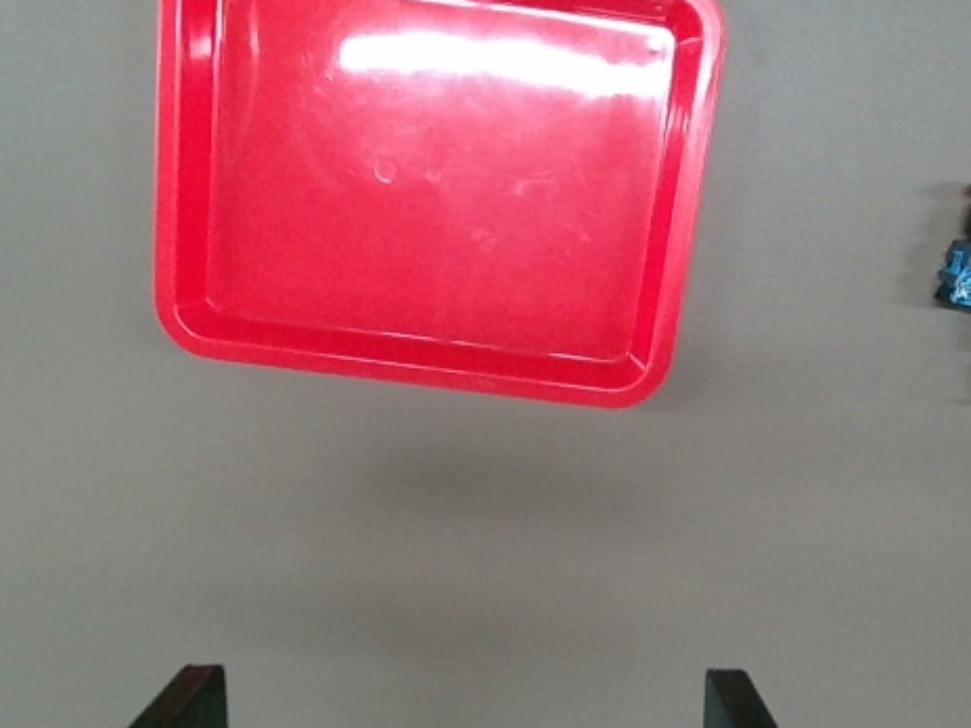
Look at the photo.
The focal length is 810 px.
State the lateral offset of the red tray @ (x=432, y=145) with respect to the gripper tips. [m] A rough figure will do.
left: 0.05 m
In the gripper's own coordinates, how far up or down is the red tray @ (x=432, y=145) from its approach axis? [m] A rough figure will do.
up: 0.18 m
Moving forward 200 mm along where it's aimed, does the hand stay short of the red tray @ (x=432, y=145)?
yes
